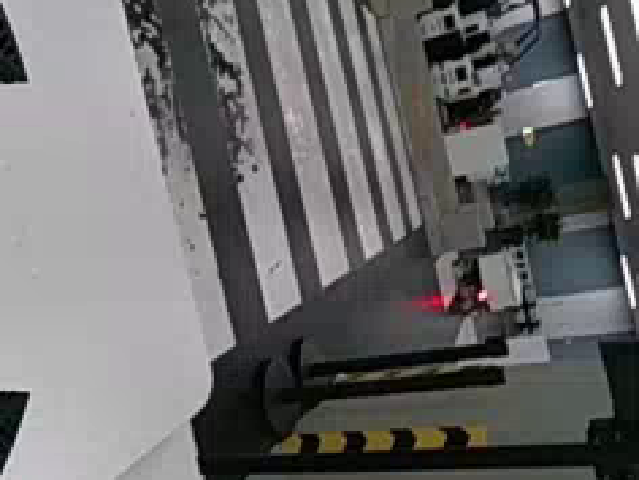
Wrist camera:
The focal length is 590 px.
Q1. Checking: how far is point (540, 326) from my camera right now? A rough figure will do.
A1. 554 in

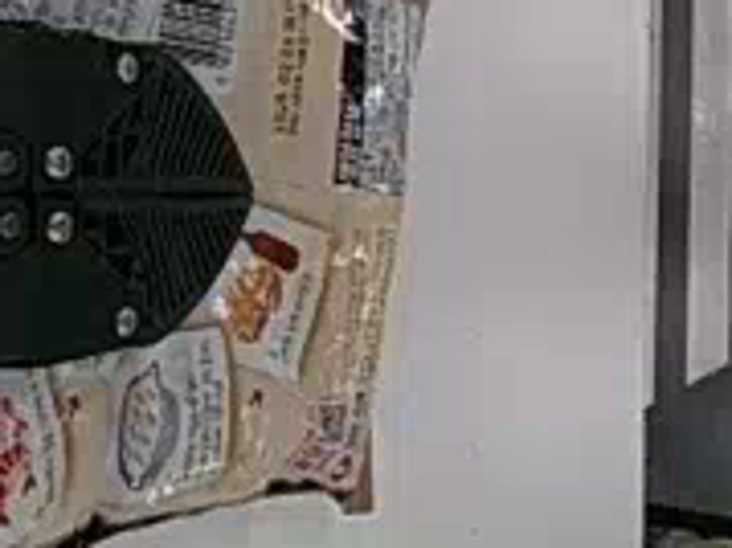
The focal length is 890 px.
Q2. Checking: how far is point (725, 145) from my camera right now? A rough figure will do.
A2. 130 in

